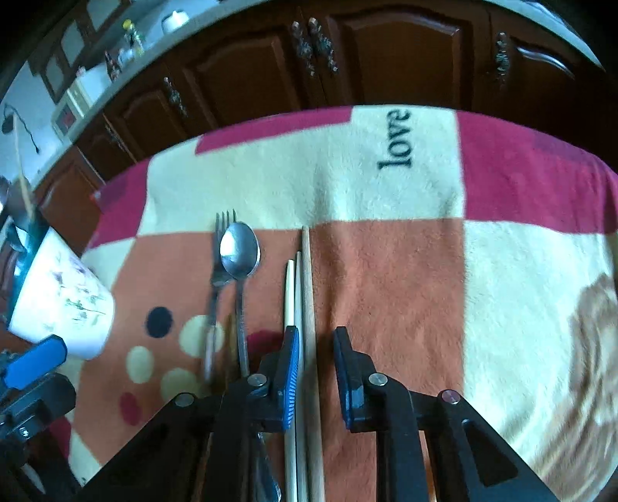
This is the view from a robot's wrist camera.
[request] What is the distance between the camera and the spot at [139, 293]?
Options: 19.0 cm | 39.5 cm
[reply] 19.0 cm
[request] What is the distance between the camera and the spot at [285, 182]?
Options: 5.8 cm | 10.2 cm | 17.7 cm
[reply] 17.7 cm
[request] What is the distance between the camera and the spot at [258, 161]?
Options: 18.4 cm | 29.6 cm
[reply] 18.4 cm
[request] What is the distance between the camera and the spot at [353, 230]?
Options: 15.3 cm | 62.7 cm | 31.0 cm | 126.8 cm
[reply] 15.3 cm
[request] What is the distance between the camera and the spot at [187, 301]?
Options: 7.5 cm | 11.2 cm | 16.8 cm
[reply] 16.8 cm
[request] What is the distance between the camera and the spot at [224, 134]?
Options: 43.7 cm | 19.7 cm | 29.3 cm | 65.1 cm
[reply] 19.7 cm
